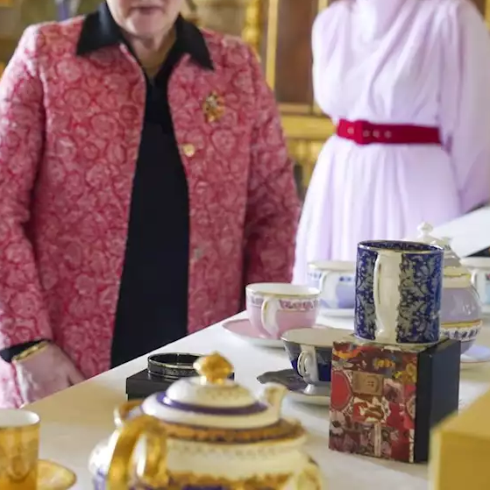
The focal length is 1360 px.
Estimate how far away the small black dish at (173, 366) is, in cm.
161.4
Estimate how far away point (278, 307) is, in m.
1.855
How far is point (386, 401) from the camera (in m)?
1.396
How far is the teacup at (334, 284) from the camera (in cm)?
215.2
